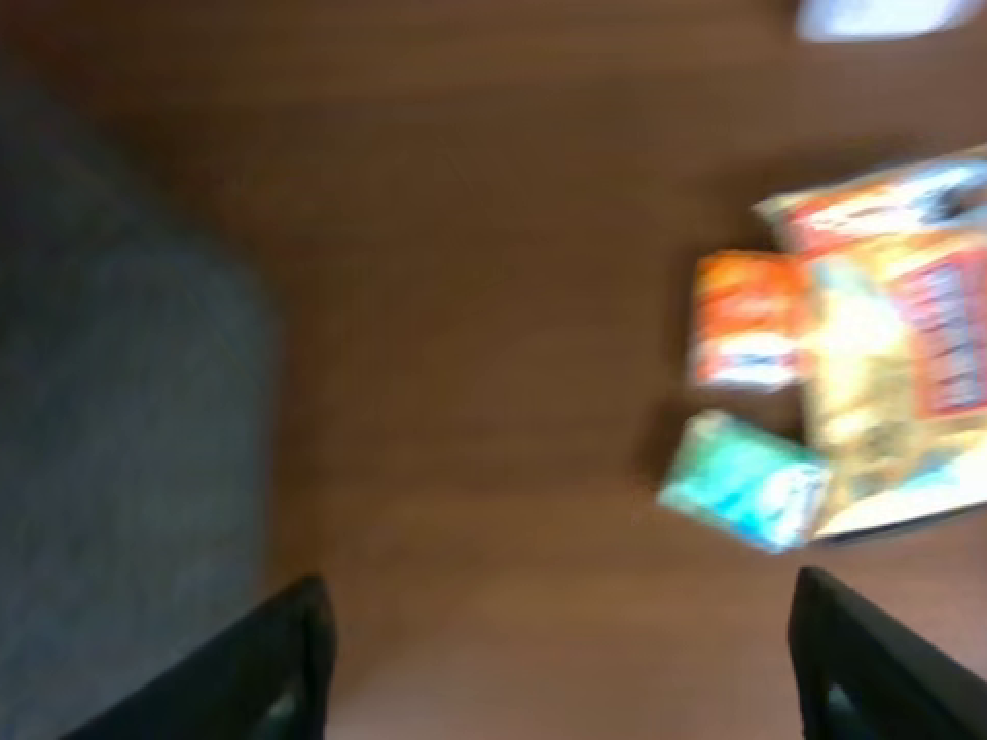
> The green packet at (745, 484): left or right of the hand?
right
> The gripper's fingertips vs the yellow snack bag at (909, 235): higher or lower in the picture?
lower
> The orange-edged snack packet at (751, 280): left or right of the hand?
right
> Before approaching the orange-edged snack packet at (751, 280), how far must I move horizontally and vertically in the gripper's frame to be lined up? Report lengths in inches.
4.2 inches right, 2.0 inches down
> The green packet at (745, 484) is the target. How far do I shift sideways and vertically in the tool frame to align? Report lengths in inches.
3.9 inches right, 5.8 inches down
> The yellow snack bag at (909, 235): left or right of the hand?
right
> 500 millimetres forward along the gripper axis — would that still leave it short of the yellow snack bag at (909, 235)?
no
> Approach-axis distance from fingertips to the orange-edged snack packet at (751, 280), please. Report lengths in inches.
about 11.8 inches
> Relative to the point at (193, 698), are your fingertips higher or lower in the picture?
higher
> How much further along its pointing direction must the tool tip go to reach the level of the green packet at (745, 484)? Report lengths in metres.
about 0.234 metres
